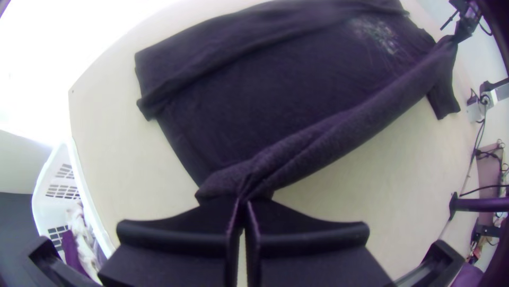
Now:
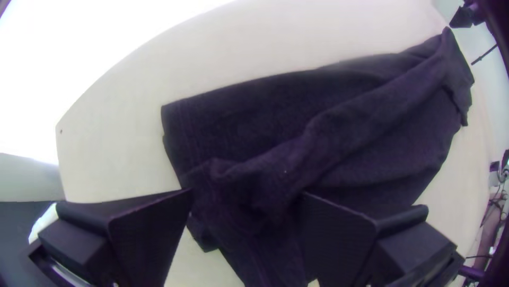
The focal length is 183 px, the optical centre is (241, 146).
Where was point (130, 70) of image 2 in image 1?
[122, 46]
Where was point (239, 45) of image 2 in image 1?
[180, 22]
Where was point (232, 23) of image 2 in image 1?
[178, 12]
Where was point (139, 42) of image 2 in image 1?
[128, 32]
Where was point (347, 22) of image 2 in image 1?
out of view
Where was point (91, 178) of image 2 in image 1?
[93, 107]
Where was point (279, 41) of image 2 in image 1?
[202, 15]
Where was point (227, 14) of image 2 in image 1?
[176, 8]
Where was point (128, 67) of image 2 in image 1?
[121, 45]
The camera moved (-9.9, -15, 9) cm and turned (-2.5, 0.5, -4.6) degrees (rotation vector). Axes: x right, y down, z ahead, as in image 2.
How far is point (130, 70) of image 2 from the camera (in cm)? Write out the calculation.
Same point in image 1: (122, 46)
Lens distortion: too large to triangulate
Estimated depth ≈ 18.3 cm
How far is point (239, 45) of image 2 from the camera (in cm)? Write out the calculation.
Same point in image 1: (180, 22)
Lens distortion: too large to triangulate
Estimated depth ≈ 17.8 cm
